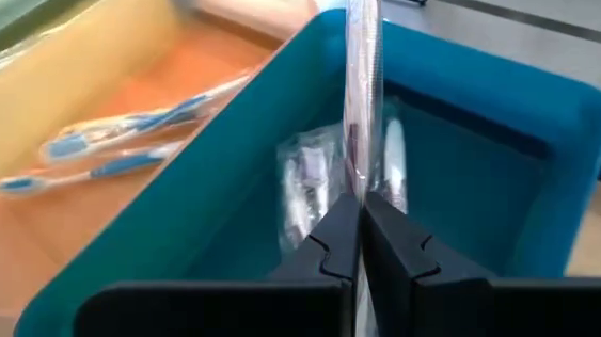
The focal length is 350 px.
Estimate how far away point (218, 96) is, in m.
0.279
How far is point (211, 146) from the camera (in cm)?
20.4
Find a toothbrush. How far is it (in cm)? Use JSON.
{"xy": [80, 144], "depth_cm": 26.5}
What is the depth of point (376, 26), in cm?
10.9
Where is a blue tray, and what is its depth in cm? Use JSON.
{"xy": [507, 123], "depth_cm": 22.6}
